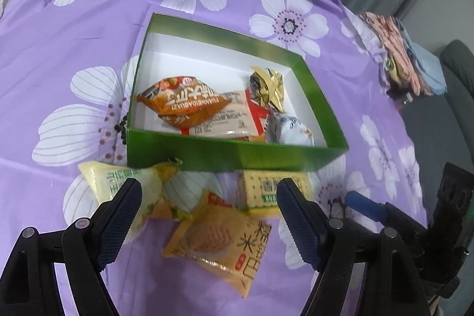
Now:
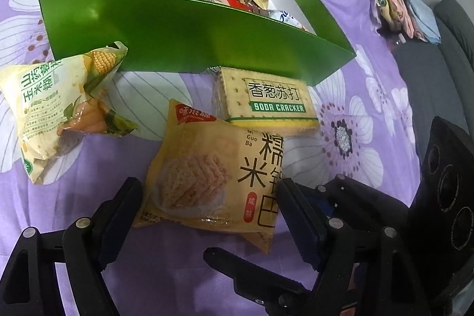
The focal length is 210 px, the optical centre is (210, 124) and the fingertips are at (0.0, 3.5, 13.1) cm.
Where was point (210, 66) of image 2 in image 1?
[236, 169]
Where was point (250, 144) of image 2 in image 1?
[249, 225]
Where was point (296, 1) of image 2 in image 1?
[306, 96]
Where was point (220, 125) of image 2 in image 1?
[234, 212]
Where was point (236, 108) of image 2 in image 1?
[252, 200]
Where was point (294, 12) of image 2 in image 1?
[304, 109]
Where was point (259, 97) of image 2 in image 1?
[269, 191]
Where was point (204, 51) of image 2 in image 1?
[232, 159]
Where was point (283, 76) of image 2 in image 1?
[289, 171]
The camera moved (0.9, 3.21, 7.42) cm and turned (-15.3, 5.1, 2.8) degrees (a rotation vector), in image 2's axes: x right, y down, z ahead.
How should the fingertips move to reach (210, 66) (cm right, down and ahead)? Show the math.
In image 1: (236, 169)
Lens distortion: too large to triangulate
Depth ≈ 16.0 cm
Right of the camera = (x − centre x) × depth ÷ focal length = (210 − 210) × 16.0 ÷ 210 = 0.0 cm
Down from the camera = (y − centre y) × depth ÷ focal length = (66 − 124) × 16.0 ÷ 210 = -4.4 cm
From the fingertips = (right, down, depth) − fingertips = (0.0, -4.4, 16.0) − (0.0, 3.5, 13.1) = (0.0, -7.9, 2.9) cm
Would closing now pinch that exact spot? no
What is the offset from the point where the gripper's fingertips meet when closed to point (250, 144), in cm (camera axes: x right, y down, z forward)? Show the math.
In image 1: (249, 225)
Lens distortion: too large to triangulate
Depth ≈ 12.0 cm
Right of the camera = (x − centre x) × depth ÷ focal length = (250 − 210) × 12.0 ÷ 210 = 2.3 cm
Down from the camera = (y − centre y) × depth ÷ focal length = (144 − 124) × 12.0 ÷ 210 = 1.1 cm
From the fingertips = (right, down, depth) − fingertips = (2.3, 1.1, 12.0) − (0.0, 3.5, 13.1) = (2.3, -2.4, -1.1) cm
Would closing now pinch that exact spot? no
